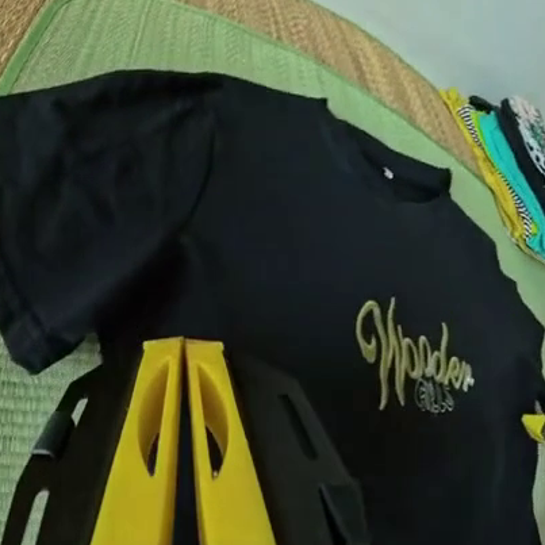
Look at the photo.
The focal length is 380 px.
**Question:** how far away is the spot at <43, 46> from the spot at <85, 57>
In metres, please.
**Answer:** 0.046 m

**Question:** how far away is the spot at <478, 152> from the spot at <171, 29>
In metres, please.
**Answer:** 0.737 m

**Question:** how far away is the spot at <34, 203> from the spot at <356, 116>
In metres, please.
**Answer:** 0.488 m

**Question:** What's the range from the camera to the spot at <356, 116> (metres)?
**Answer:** 0.573 m

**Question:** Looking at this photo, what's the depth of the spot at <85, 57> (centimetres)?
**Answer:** 33.9 cm

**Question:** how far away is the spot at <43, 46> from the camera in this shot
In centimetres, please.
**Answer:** 31.7 cm

